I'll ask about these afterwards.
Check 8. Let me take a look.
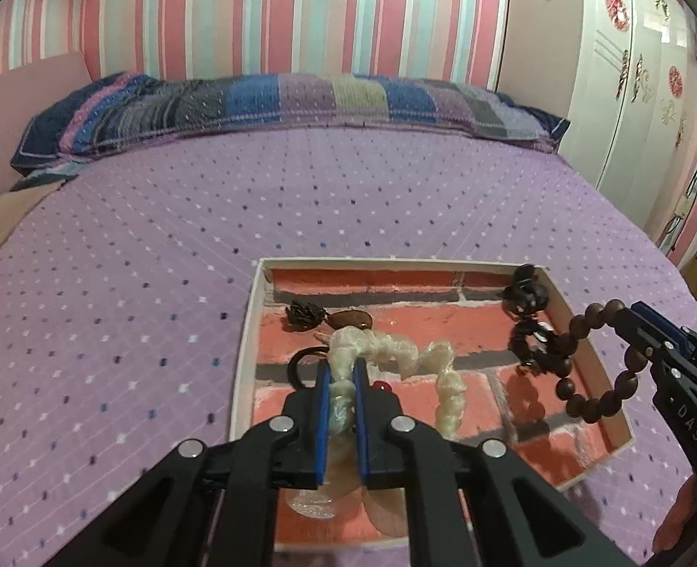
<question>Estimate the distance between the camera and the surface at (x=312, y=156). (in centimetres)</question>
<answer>Approx. 58.4 cm</answer>
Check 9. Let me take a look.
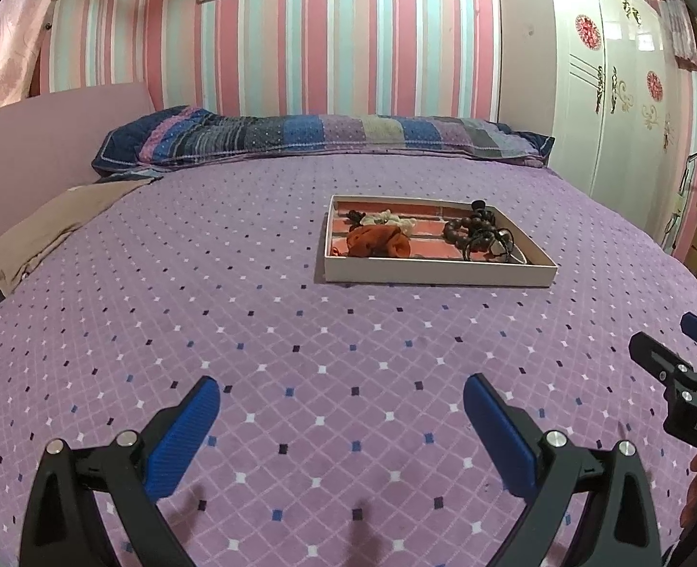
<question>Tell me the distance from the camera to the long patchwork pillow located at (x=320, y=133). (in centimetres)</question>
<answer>Approx. 108.1 cm</answer>
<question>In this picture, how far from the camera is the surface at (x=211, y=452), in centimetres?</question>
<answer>Approx. 17.5 cm</answer>
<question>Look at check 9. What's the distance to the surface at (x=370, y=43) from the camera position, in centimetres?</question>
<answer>Approx. 133.7 cm</answer>
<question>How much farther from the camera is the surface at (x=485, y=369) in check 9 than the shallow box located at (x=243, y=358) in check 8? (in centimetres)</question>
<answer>5.0 cm</answer>
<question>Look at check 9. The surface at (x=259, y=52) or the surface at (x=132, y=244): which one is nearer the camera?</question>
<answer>The surface at (x=132, y=244)</answer>
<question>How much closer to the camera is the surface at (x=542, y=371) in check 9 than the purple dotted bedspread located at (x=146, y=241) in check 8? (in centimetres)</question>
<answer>10.6 cm</answer>
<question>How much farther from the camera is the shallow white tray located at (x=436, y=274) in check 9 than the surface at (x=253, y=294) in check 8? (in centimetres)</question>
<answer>11.3 cm</answer>
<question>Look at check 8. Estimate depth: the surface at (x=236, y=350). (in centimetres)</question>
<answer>Approx. 23.9 cm</answer>
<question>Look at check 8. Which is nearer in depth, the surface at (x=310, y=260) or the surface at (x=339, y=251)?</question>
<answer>The surface at (x=310, y=260)</answer>
